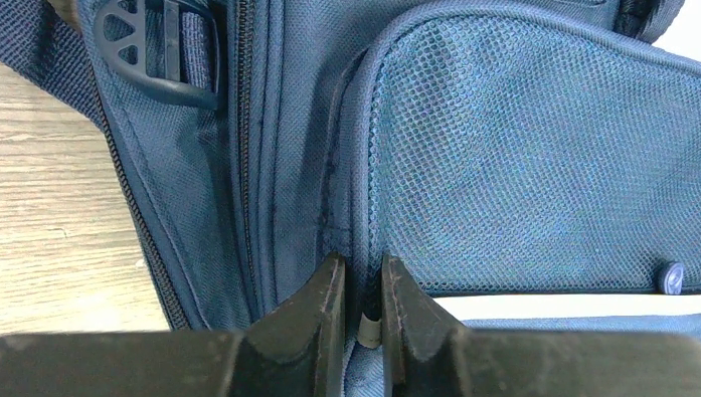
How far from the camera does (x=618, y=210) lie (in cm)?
17.2

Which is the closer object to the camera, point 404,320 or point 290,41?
point 404,320

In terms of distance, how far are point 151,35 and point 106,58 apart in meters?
0.01

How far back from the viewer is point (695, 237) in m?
0.19

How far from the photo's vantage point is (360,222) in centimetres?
12.7

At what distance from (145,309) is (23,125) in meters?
0.08

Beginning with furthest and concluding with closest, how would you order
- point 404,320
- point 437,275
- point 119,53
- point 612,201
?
point 612,201 → point 437,275 → point 119,53 → point 404,320

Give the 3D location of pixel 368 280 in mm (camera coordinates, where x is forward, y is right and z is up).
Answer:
(131, 6, -25)

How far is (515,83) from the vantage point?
0.14 metres

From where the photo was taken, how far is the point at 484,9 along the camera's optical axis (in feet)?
0.41

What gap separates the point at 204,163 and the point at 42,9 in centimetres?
7.1

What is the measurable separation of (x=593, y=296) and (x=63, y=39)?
0.22 m

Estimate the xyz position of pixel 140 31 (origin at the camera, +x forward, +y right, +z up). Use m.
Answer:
(0.127, -0.060, 0.048)

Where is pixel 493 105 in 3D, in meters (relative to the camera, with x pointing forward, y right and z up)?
(0.134, 0.045, 0.029)

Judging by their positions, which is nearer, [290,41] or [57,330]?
[290,41]

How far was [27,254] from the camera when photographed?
166 millimetres

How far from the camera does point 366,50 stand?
12.6 cm

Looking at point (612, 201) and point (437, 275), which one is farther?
point (612, 201)

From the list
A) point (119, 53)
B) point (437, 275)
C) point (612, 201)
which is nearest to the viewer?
point (119, 53)

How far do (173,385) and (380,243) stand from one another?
0.342 ft

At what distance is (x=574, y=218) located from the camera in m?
0.16

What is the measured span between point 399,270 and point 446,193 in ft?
0.10

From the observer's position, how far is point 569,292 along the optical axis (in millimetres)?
171
